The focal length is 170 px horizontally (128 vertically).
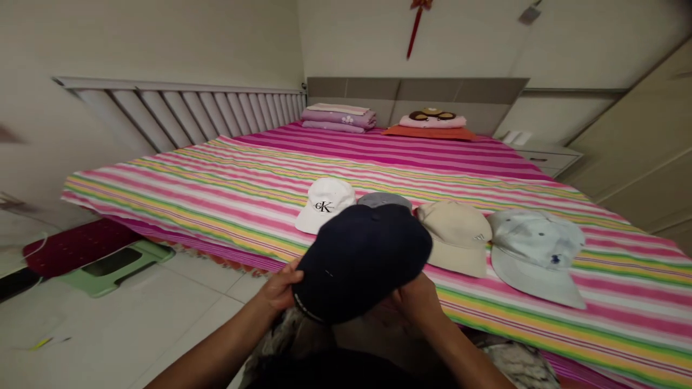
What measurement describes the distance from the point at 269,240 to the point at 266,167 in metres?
0.542

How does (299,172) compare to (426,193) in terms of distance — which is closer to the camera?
(426,193)

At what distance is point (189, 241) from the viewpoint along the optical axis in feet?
2.251

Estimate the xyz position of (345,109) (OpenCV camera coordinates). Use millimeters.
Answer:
(67, -1041, 1534)

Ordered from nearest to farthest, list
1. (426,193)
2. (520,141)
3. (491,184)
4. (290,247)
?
1. (290,247)
2. (426,193)
3. (491,184)
4. (520,141)

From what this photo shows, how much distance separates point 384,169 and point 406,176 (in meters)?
0.119

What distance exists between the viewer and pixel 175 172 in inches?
29.28

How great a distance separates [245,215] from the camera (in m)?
0.532

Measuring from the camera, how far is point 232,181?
714 millimetres

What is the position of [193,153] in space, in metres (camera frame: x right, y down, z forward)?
(-0.802, -0.319, 0.943)

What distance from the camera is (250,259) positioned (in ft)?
2.007

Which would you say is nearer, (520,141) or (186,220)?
(186,220)

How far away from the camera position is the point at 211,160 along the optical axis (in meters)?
0.915

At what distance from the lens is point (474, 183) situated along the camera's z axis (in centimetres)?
74.8

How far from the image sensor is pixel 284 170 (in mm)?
814

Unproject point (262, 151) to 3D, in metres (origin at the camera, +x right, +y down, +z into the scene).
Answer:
(-0.476, -0.379, 1.066)

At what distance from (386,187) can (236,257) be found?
681mm

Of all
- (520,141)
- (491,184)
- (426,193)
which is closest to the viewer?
(426,193)

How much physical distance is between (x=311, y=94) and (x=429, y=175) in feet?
6.344

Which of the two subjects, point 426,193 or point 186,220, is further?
point 426,193

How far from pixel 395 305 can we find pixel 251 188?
65.6cm

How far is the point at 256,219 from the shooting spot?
0.519 m

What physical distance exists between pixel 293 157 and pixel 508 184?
3.493 feet
